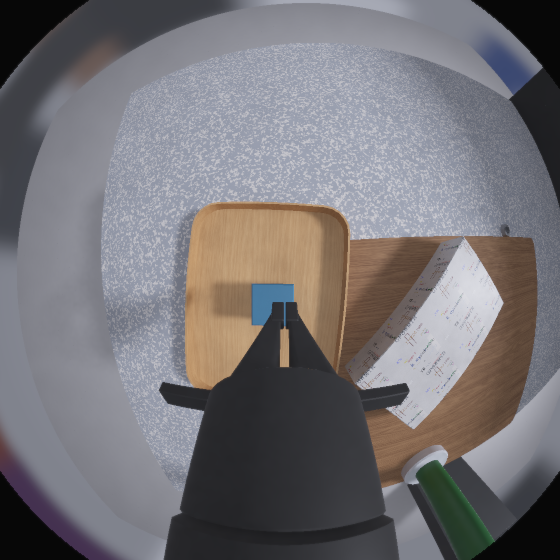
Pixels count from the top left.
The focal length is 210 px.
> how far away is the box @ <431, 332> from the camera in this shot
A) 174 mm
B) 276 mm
A)
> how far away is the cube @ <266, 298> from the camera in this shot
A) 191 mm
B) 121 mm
A)
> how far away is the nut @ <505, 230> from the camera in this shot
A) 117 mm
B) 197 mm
B)
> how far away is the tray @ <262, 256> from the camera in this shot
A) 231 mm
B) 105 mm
A)
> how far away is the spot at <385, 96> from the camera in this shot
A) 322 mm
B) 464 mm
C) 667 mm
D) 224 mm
D)
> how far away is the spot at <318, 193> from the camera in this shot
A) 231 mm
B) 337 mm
A)
